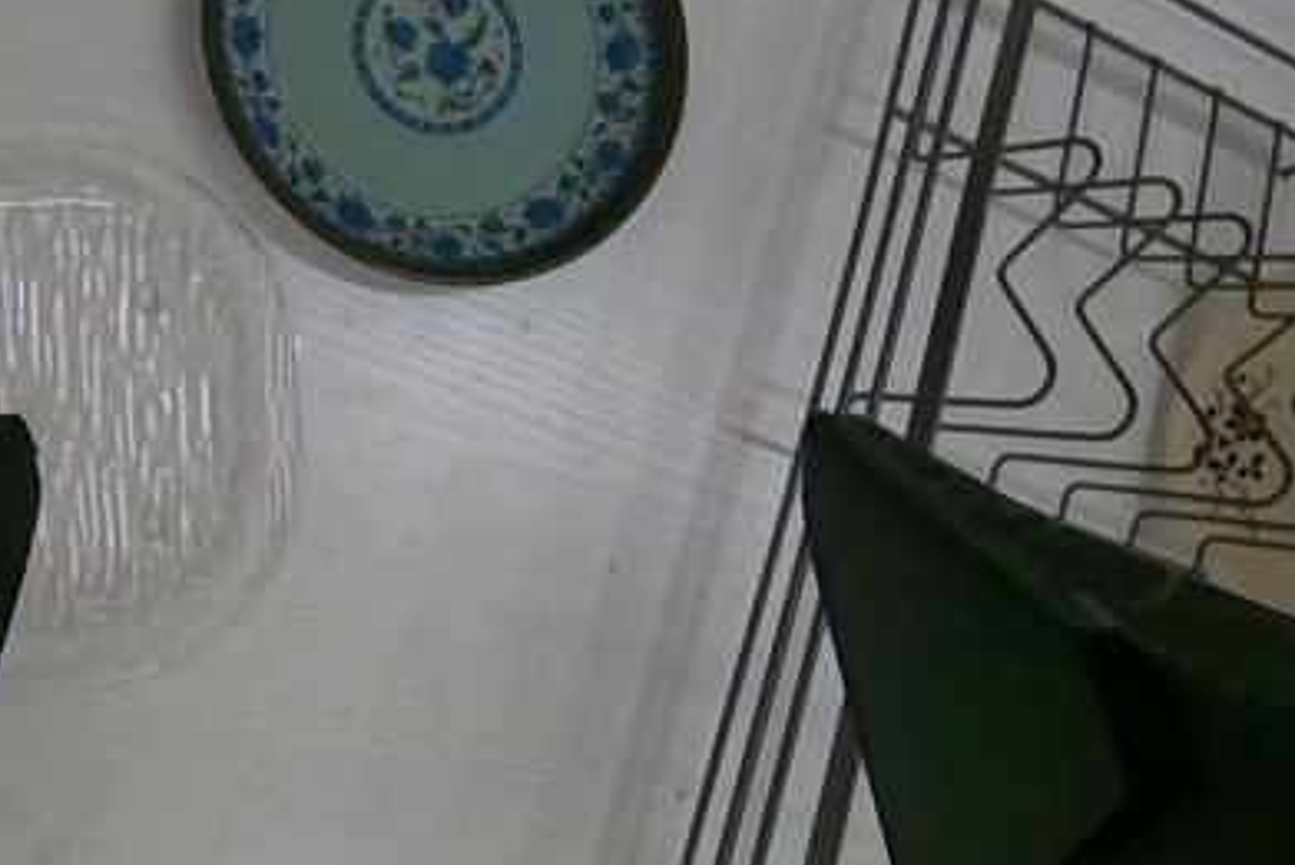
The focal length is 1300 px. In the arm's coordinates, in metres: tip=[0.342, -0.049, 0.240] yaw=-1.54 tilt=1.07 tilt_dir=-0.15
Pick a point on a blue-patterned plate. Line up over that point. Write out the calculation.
Blue-patterned plate: pixel (438, 1)
Where the gripper would land: (185, 478)
Offset right in the image ≈ 0.070 m
Offset up in the image ≈ 0.144 m
Image right, in the arm's axes = (cos(yaw), sin(yaw)) = (cos(-1.54), sin(-1.54)) = (0.031, -1.000)
Image up, in the arm's axes = (-sin(yaw), cos(yaw)) = (1.000, 0.031)
Move = offset right × image right + offset up × image up = 0.070 × (0.031, -1.000) + 0.144 × (1.000, 0.031) = (0.146, -0.066) m
New position = tip + move = (0.342, -0.049) + (0.146, -0.066) = (0.488, -0.115) m
Distance to move = √(0.146² + (-0.066)²) = 0.160 m
Lined up to begin with (within 0.02 m)? 0.160 ≥ 0.02, so no
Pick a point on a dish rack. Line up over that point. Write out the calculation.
Dish rack: pixel (1167, 84)
Where the gripper would land: (185, 478)
Offset right in the image ≈ 0.359 m
Offset up in the image ≈ 0.147 m
Image right, in the arm's axes = (cos(yaw), sin(yaw)) = (cos(-1.54), sin(-1.54)) = (0.031, -1.000)
Image up, in the arm's axes = (-sin(yaw), cos(yaw)) = (1.000, 0.031)
Move = offset right × image right + offset up × image up = 0.359 × (0.031, -1.000) + 0.147 × (1.000, 0.031) = (0.158, -0.354) m
New position = tip + move = (0.342, -0.049) + (0.158, -0.354) = (0.500, -0.403) m
Distance to move = √(0.158² + (-0.354)²) = 0.388 m
Lined up to begin with (within 0.02 m)? 0.388 ≥ 0.02, so no
